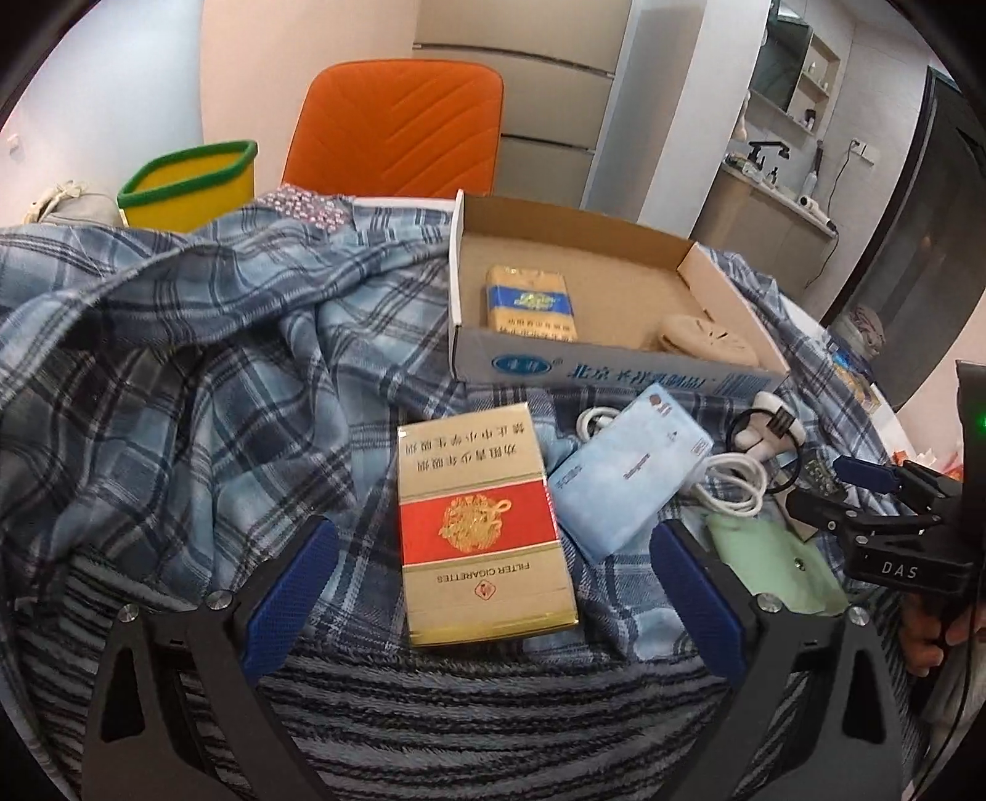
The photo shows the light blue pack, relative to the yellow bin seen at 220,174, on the right.
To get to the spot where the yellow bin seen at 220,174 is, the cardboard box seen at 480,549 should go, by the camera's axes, 8.4 inches to the left, 9.3 inches up and 3.1 inches forward.
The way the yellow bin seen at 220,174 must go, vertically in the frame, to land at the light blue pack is down.
